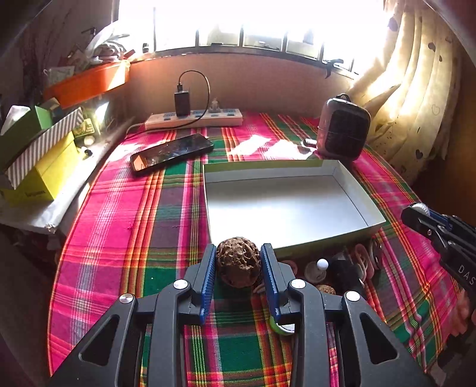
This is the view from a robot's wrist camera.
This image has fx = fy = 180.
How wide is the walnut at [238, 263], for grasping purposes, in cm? 2.5 cm
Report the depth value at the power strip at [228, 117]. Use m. 0.424 m
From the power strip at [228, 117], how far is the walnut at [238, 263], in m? 0.409 m
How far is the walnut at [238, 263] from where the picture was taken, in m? 0.098 m
